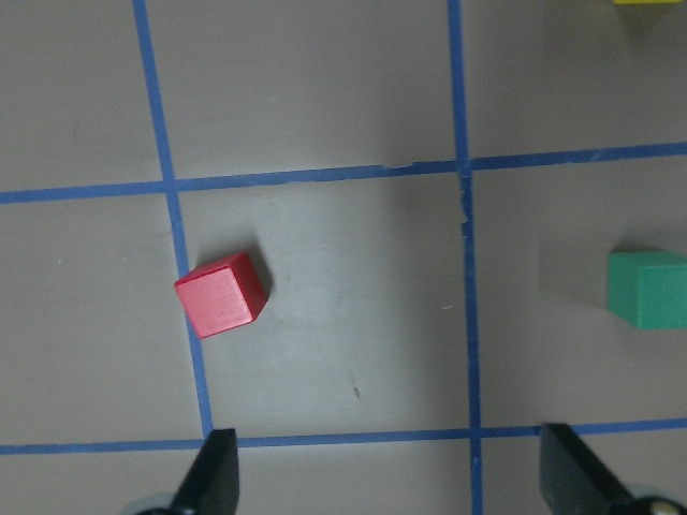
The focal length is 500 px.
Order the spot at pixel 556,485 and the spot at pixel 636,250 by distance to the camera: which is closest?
spot at pixel 556,485
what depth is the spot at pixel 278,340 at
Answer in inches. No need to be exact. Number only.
17
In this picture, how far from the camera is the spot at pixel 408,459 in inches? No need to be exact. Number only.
18
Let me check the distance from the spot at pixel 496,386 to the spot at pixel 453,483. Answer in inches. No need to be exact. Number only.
4
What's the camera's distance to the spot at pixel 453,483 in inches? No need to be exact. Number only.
18
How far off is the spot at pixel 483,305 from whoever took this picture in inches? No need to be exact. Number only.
17
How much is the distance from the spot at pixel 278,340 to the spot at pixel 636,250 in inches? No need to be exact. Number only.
12
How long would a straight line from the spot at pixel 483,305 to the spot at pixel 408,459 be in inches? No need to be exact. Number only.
6
